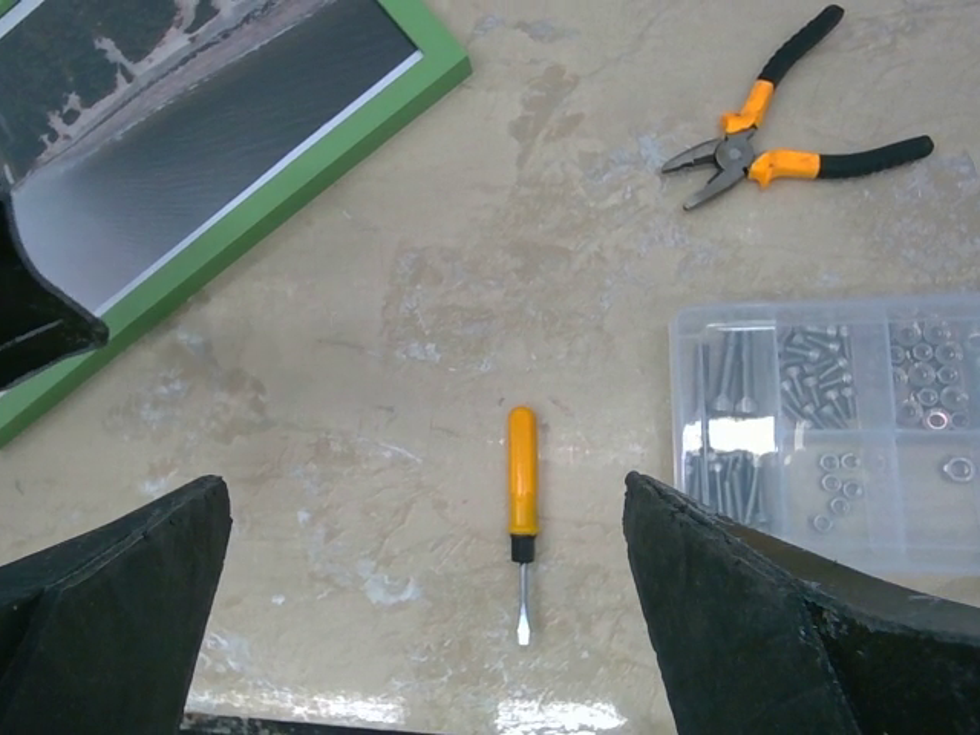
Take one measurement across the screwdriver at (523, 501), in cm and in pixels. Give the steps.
Real size ≈ 13.3 cm
Edge pixels: (523, 408), (523, 645)
Size in the image = 645 − 408 = 237 px
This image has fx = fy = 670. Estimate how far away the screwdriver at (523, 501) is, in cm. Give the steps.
Distance from the camera = focal length × real size ÷ size in the image = 670 × 13.3 ÷ 237 = 37.6 cm
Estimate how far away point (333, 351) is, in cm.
43.5
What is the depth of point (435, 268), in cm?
42.9
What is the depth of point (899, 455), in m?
0.34
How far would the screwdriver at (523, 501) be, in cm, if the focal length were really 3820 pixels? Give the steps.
Distance from the camera = focal length × real size ÷ size in the image = 3820 × 13.3 ÷ 237 = 214.4 cm
